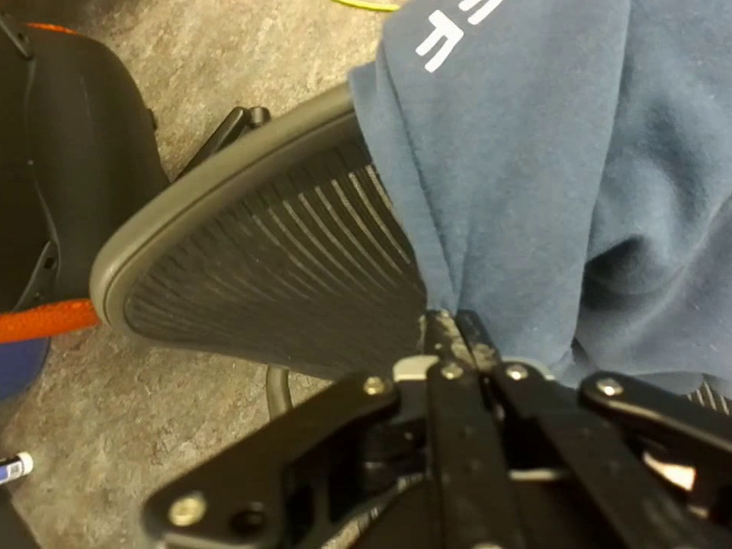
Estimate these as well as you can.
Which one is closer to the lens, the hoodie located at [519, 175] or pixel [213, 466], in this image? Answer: pixel [213, 466]
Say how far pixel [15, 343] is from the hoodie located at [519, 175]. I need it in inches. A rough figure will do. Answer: approx. 63 inches
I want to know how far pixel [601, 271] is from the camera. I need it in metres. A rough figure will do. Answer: approx. 0.23 metres
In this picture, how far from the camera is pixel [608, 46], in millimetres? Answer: approx. 193 millimetres
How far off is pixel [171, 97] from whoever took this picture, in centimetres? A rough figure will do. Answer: approx. 142 centimetres
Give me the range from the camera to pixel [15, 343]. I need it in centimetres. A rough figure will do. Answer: approx. 145 centimetres
